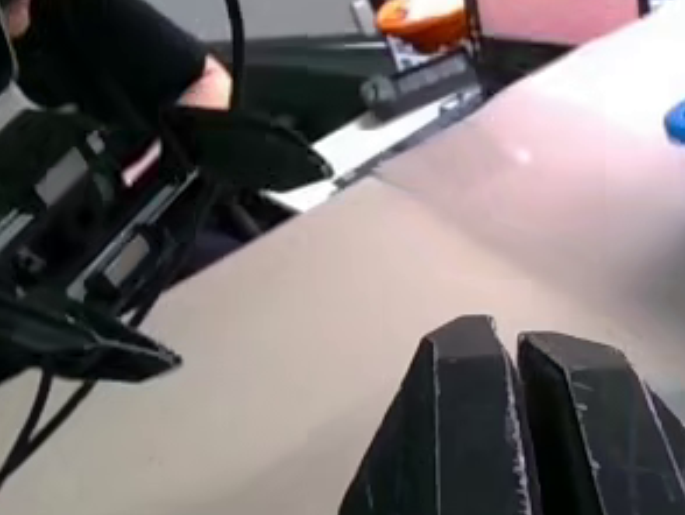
need distance pixel (679, 164) to pixel (73, 215)
In inches, please. about 16.9in
How far is pixel (96, 308) located from pixel (541, 222), in inches? about 14.9in
Give me the range from the camera to pixel (96, 308). In inches, please. about 11.3in
Tell me how far into the scene pixel (488, 297) sits, measured from the camera. In inches, please. about 21.7in
the depth at pixel (679, 164), in inches? about 23.3in
Tell me: pixel (73, 215) or pixel (541, 222), which is nearer the camera? pixel (73, 215)
Work out how far pixel (518, 306) is from the camera's viewpoint. In inches, please. about 20.9in
Camera distance of pixel (264, 150), in inches? about 12.2in
